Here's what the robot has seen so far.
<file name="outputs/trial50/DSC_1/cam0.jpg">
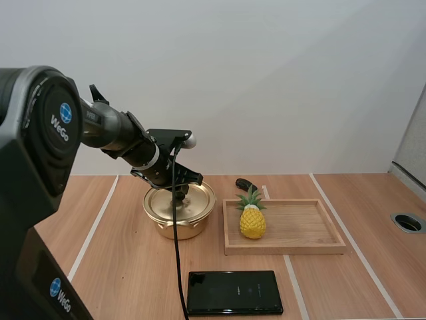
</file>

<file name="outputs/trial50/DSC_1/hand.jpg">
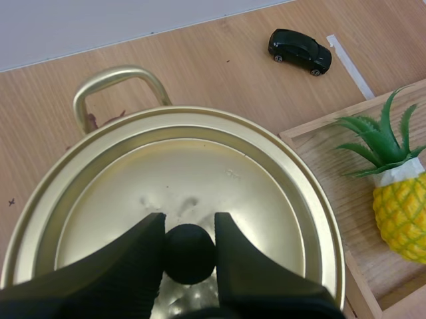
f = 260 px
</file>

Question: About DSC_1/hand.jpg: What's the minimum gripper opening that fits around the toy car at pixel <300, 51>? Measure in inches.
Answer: 1.2 inches

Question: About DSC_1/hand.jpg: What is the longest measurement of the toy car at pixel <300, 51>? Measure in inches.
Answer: 2.7 inches

